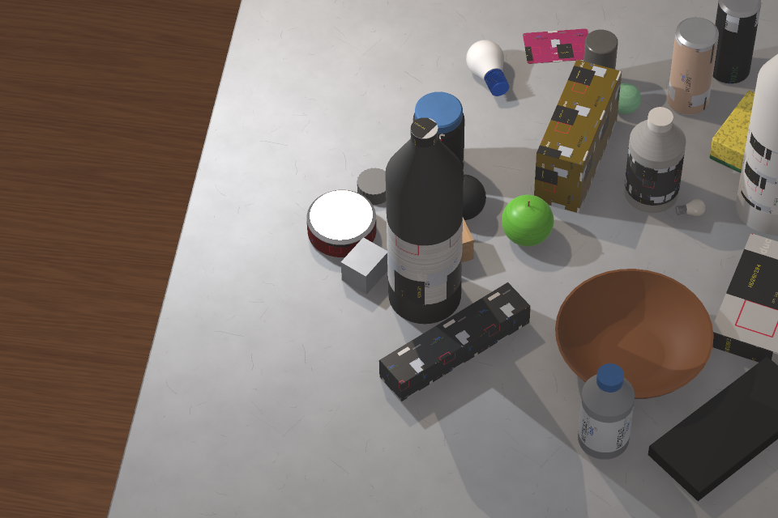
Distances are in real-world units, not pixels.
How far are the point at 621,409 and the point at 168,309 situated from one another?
0.573m

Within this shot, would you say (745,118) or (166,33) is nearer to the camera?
(745,118)

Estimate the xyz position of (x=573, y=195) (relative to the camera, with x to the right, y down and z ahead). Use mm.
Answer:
(226, -78, 2786)

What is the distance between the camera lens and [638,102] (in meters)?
2.884

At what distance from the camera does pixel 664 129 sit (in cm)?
271.2

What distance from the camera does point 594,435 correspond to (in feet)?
8.405

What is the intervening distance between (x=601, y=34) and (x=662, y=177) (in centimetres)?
22.9

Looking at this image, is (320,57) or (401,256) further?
(320,57)

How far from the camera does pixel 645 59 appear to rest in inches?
116.62

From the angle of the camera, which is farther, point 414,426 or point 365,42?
point 365,42

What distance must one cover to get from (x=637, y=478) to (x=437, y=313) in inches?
12.41

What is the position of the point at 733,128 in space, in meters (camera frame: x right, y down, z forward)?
(0.430, -0.164, 2.839)

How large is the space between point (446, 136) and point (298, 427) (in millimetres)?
410

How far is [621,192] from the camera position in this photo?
2830 millimetres

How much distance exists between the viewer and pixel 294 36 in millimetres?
2995

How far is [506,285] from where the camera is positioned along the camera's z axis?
270.1cm

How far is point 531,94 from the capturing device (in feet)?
9.609
